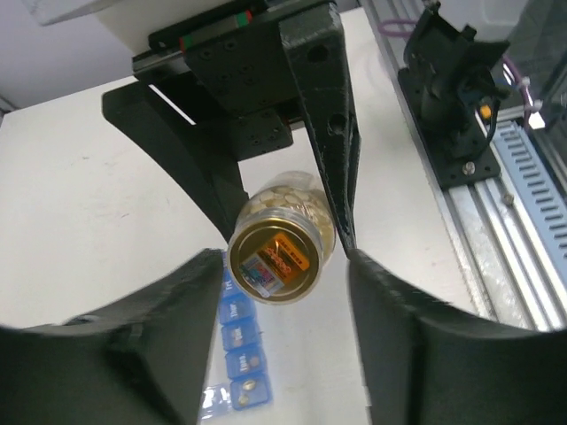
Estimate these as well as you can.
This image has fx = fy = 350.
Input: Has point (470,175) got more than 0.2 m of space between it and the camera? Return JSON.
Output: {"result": true}
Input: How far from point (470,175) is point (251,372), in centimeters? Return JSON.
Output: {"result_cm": 33.2}
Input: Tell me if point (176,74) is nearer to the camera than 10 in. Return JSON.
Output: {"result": true}
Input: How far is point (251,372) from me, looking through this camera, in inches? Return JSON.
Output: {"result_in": 14.0}
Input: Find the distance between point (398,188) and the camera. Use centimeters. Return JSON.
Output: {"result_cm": 42.5}
